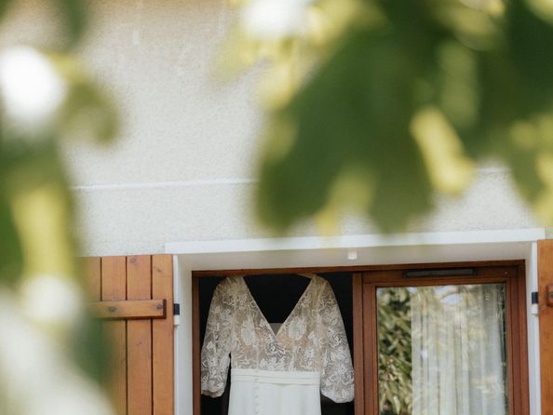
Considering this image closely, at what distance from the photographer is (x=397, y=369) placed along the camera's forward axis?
5122 mm

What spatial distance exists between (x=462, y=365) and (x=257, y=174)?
457 cm

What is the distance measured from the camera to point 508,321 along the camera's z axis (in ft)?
16.4

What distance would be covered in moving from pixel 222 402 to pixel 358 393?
3.16 ft

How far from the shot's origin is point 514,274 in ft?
16.4

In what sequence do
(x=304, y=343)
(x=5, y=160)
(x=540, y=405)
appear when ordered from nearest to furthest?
1. (x=5, y=160)
2. (x=540, y=405)
3. (x=304, y=343)

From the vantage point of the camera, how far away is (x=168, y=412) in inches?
179

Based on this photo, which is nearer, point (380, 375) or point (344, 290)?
point (380, 375)

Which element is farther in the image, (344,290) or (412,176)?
(344,290)

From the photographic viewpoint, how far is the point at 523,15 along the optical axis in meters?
0.67

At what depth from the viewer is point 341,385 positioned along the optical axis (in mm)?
5305

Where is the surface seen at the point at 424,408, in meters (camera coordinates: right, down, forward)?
(0.78, 1.05, 5.07)

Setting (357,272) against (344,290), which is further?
(344,290)

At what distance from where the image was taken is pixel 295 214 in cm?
65

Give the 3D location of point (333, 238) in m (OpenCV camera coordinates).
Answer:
(0.04, 0.02, 0.69)

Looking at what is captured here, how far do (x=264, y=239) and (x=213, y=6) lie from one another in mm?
164

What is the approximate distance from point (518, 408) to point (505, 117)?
4.58m

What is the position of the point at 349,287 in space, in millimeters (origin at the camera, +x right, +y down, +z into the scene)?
(465, 513, 6182)

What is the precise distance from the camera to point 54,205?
0.60 metres

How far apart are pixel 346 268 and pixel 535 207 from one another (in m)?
4.40

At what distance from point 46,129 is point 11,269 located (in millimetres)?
91

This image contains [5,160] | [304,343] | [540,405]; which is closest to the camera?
[5,160]

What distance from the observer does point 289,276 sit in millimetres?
6143
